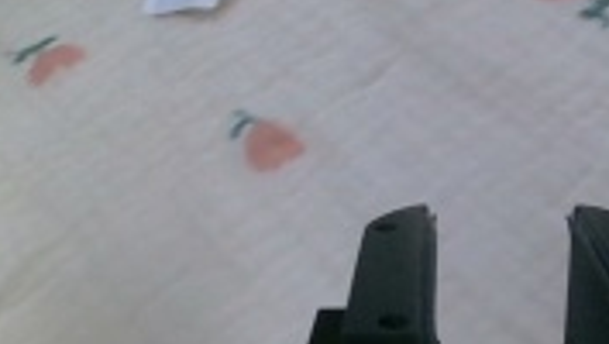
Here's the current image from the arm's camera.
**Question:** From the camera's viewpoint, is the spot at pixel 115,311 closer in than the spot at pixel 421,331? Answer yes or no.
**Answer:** No

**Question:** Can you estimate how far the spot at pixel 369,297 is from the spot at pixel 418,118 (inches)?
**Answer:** Approximately 4.6 in

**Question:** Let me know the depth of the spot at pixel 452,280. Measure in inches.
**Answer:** Approximately 6.3 in

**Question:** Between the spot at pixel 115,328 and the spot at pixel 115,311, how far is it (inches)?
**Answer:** Approximately 0.2 in

